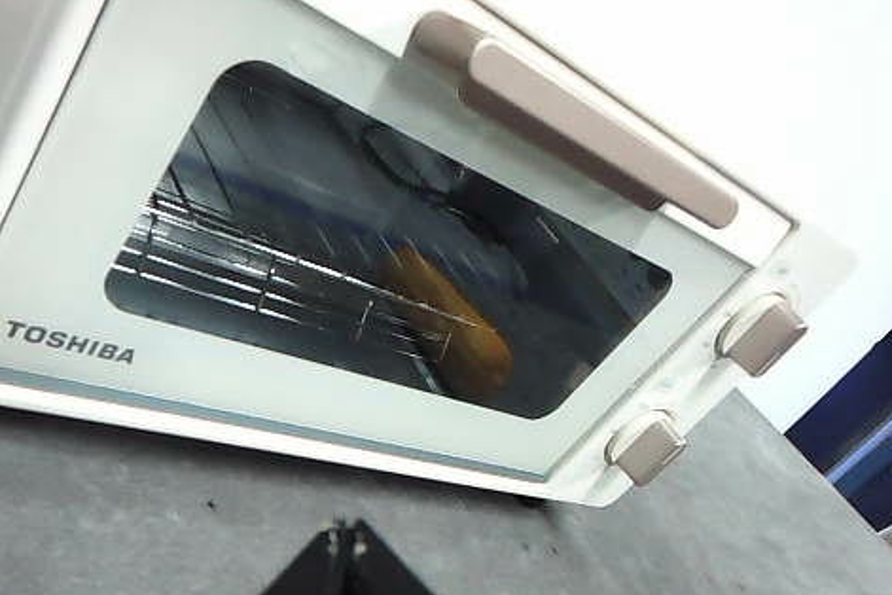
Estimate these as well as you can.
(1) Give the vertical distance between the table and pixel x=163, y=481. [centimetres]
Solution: around 0.0 cm
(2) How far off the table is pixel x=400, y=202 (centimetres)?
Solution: around 13.6 cm
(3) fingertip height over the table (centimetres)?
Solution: around 13.2 cm
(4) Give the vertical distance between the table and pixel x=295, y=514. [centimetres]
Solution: around 0.0 cm
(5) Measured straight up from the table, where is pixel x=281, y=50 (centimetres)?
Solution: around 16.1 cm
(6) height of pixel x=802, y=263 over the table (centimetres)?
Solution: around 18.7 cm
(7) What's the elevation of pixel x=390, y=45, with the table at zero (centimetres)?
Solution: around 17.6 cm
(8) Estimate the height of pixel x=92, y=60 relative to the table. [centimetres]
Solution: around 13.8 cm
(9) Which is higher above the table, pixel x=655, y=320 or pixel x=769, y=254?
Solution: pixel x=769, y=254
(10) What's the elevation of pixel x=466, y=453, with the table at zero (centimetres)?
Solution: around 4.2 cm
